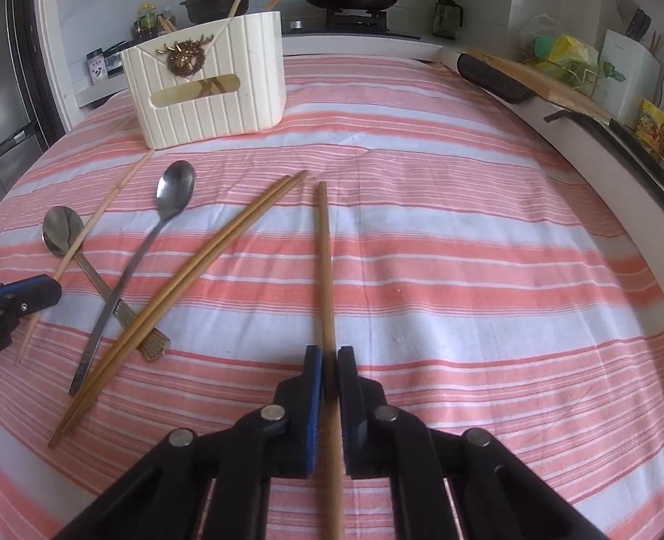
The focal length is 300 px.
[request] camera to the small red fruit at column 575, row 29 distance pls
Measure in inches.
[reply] This photo doesn't show any small red fruit.
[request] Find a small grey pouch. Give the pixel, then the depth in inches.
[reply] I don't see a small grey pouch.
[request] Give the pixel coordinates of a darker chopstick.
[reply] column 325, row 260
